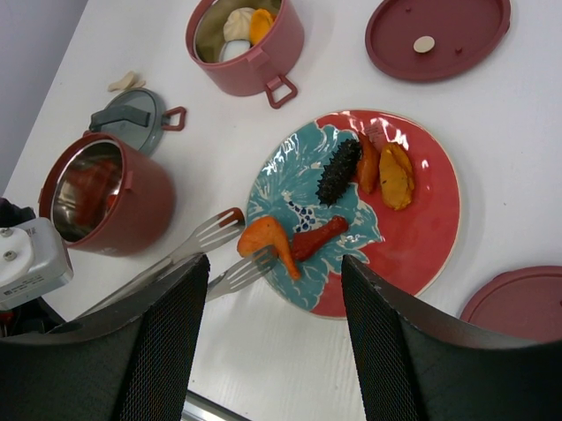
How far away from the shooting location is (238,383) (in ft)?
1.17

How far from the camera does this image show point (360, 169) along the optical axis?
0.34 meters

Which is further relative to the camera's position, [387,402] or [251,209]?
[251,209]

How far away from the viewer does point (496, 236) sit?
301 millimetres

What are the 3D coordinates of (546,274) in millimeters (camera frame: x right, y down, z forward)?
(210, 50, 271)

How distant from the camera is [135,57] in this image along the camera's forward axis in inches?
23.86

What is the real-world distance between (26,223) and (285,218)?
23.4 cm

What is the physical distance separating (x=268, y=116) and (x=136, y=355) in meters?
0.40

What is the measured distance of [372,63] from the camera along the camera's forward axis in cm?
40.5

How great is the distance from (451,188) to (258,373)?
0.26 meters

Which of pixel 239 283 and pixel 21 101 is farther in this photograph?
pixel 21 101

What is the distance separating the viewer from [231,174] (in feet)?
1.45

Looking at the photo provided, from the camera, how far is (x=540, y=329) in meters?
0.27

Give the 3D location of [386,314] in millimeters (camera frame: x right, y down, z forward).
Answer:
(27, 27, 88)

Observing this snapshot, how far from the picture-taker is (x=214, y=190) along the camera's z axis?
17.53 inches

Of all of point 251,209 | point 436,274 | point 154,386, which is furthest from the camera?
point 251,209

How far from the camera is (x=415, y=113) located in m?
0.36

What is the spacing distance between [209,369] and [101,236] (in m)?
0.19

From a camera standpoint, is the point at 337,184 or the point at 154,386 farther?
the point at 337,184

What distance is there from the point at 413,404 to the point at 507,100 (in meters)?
0.35

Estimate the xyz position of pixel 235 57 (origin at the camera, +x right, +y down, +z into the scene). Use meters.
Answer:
(-0.053, -0.179, 0.405)

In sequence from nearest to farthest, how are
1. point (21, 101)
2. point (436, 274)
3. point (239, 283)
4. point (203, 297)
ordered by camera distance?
point (203, 297)
point (436, 274)
point (239, 283)
point (21, 101)

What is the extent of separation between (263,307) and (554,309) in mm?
255
